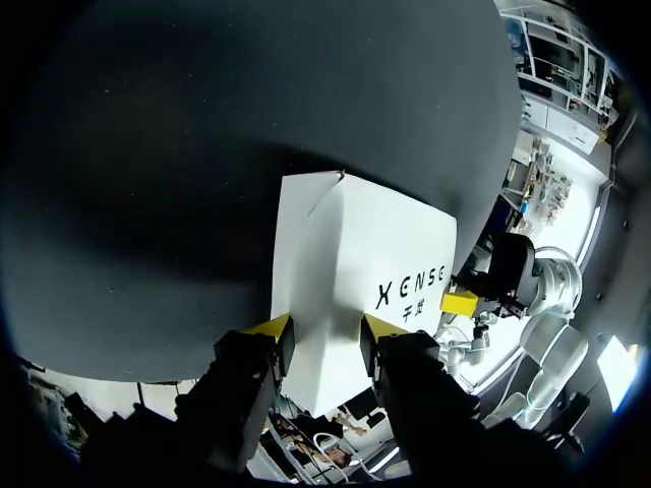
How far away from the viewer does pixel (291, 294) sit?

Around 4.0 in

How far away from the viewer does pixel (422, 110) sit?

Around 5.9 in

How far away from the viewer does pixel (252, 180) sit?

Around 4.2 in

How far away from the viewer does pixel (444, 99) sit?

Around 6.2 in

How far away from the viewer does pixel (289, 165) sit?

Around 4.5 in

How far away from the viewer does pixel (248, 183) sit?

Around 4.2 in

